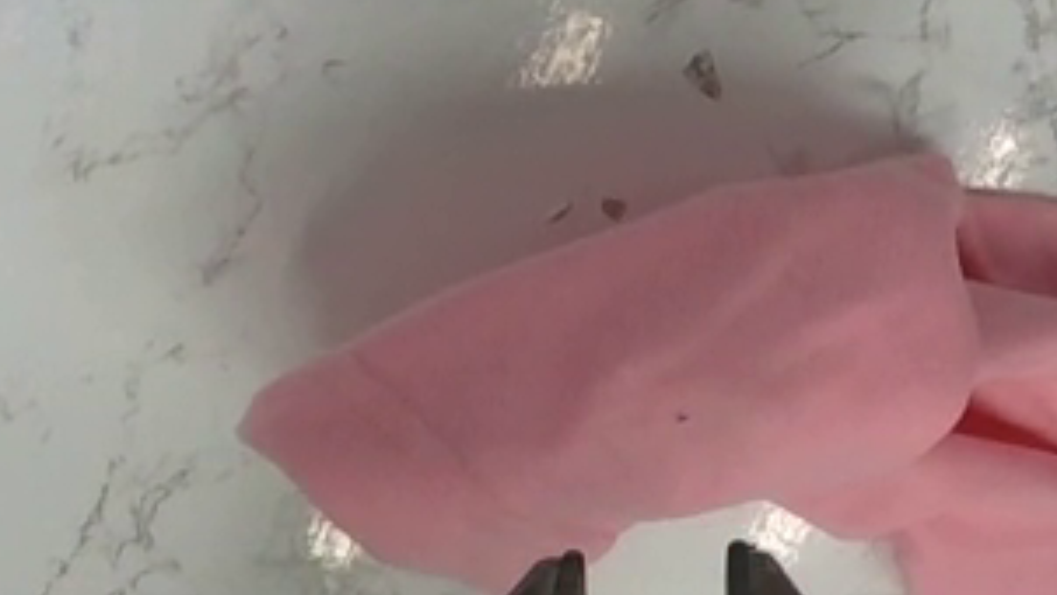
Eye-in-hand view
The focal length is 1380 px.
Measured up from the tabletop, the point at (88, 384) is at 0 inches.
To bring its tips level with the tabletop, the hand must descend 6 inches.
